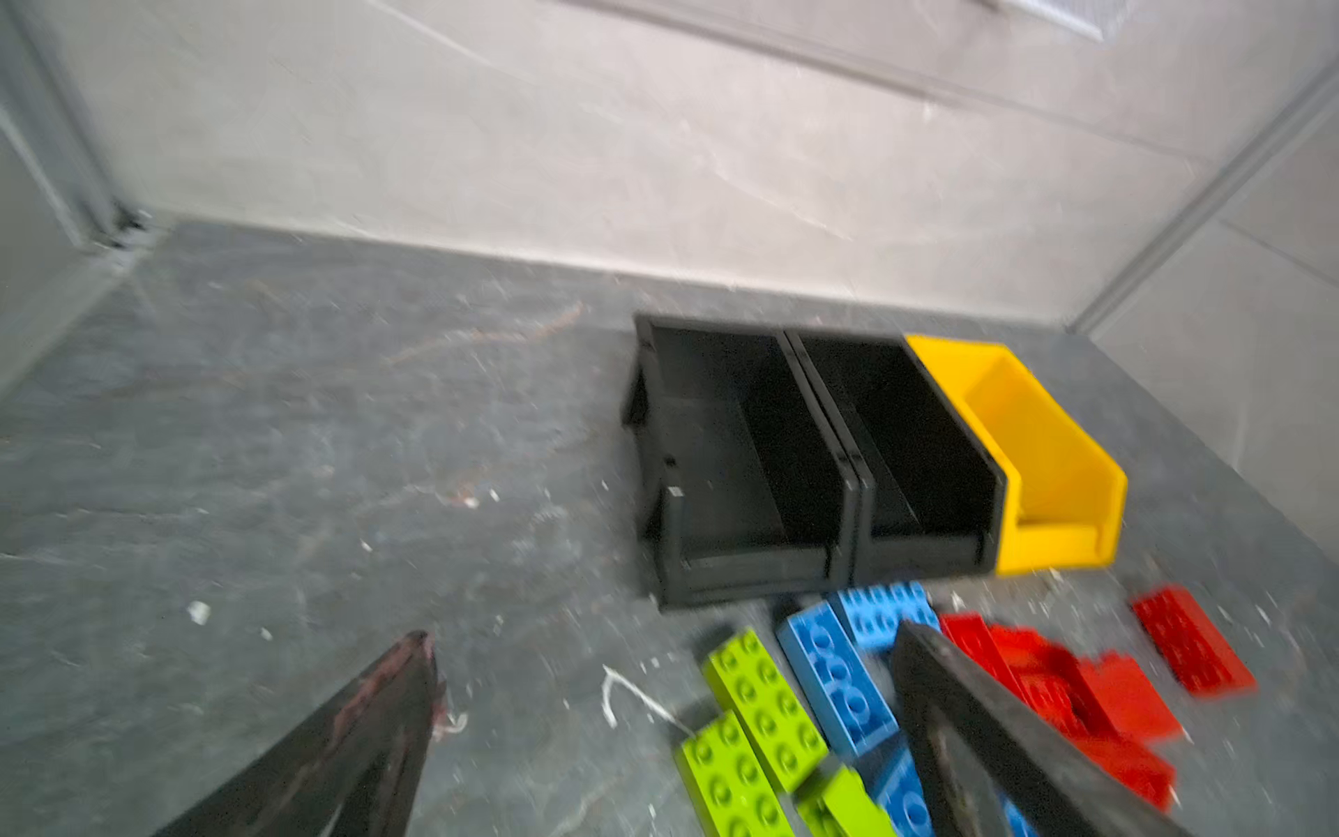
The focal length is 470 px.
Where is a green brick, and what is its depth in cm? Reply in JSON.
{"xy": [746, 681], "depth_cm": 25.0}
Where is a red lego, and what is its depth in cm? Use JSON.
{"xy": [1211, 672], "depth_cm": 34.0}
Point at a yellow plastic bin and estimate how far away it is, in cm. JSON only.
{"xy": [1067, 483], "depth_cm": 38.4}
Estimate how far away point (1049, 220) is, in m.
0.615
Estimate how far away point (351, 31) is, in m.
0.372
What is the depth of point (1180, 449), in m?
0.582
